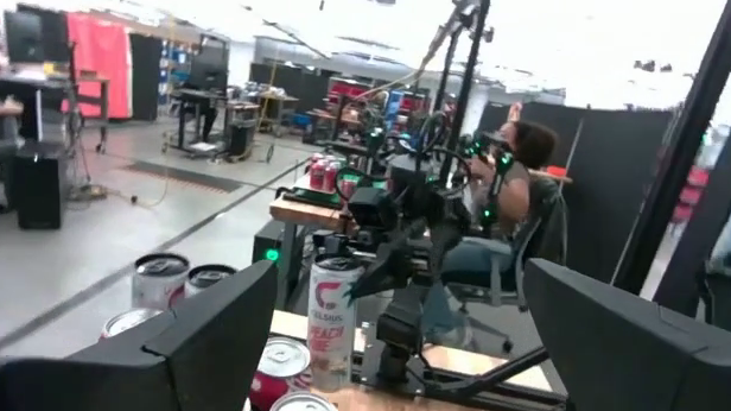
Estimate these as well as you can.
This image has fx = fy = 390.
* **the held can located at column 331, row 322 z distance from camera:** 43.5 cm.
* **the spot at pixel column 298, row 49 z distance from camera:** 531.3 cm.
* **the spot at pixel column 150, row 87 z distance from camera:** 542.0 cm.
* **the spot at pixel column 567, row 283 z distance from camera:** 8.7 cm.
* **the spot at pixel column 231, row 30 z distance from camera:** 523.7 cm.
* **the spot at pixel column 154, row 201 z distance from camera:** 376.3 cm.
